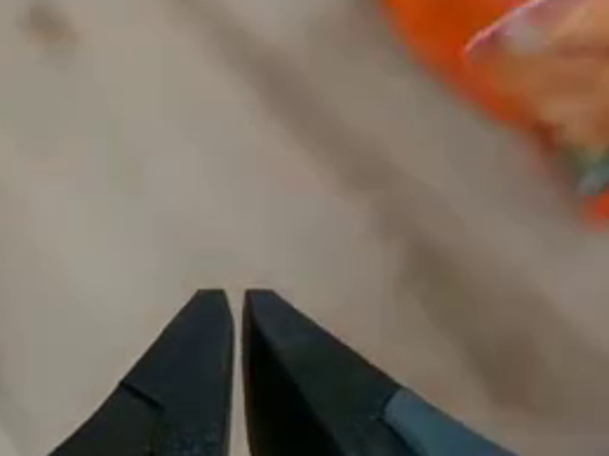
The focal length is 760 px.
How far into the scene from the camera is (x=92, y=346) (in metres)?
0.22

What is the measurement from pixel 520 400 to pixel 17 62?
0.18 m

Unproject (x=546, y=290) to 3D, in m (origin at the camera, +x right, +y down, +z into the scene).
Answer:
(0.067, 0.017, 0.232)

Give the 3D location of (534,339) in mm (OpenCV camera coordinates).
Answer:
(63, 31, 230)

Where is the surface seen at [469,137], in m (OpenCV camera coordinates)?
(0.048, -0.027, 0.240)

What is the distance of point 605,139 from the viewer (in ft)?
0.72

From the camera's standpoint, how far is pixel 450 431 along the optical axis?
0.07 metres

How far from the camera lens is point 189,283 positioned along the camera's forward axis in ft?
0.74

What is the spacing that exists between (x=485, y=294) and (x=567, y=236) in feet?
0.10

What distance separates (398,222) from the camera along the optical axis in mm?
233

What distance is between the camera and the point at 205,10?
0.795 feet

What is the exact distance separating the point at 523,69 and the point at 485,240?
1.96 inches

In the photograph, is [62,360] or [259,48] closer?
[62,360]

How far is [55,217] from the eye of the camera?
227 millimetres

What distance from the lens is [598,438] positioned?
0.741ft

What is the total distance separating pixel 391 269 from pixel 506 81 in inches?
2.41

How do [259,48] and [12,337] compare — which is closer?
[12,337]

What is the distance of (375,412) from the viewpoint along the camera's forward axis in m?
0.07

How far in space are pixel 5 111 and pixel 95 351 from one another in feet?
0.27

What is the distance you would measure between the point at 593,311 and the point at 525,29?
0.08m
